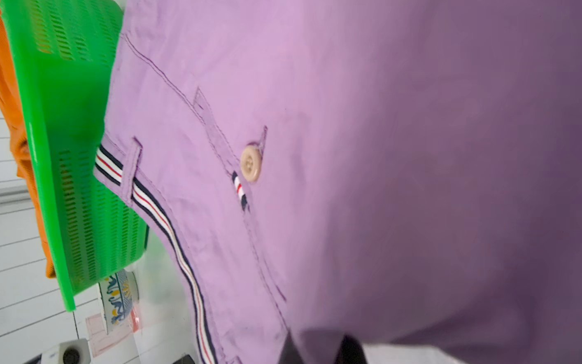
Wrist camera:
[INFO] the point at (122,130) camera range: 25.6 cm.
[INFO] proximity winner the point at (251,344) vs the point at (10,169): The point at (251,344).
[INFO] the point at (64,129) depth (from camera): 24.9 cm.
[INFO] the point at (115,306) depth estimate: 57.5 cm.
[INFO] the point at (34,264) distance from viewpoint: 77.8 cm.
